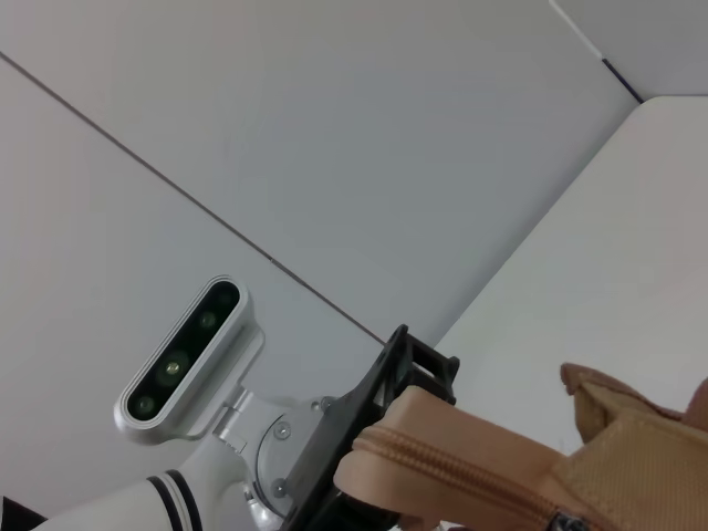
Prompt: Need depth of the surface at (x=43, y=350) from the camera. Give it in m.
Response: Somewhere near 0.687m.

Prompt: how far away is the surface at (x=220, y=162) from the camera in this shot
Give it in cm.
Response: Roughly 67.9cm from the viewpoint.

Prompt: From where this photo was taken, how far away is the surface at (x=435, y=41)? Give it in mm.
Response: Approximately 695mm.

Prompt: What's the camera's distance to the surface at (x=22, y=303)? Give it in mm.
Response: Maybe 670mm.

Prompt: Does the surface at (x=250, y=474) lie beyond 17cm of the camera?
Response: yes

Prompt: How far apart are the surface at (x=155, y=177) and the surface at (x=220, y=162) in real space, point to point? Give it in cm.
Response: They're about 6.5cm apart.

